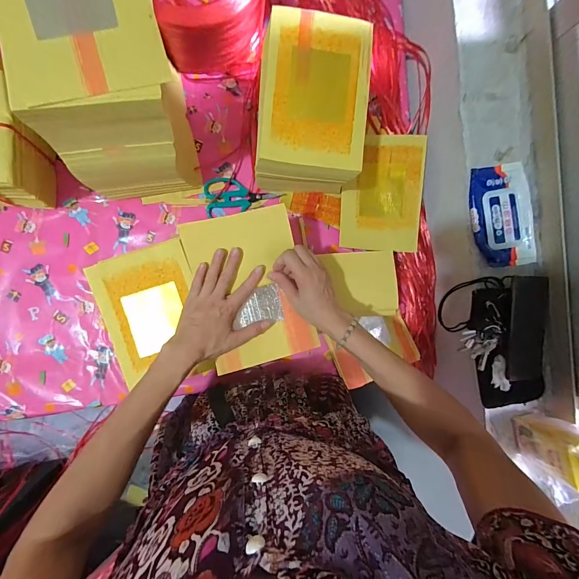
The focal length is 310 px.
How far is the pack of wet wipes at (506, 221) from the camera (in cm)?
52.2
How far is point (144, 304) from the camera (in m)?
0.517
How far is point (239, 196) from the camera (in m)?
0.607
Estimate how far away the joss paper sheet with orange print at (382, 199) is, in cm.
62.4
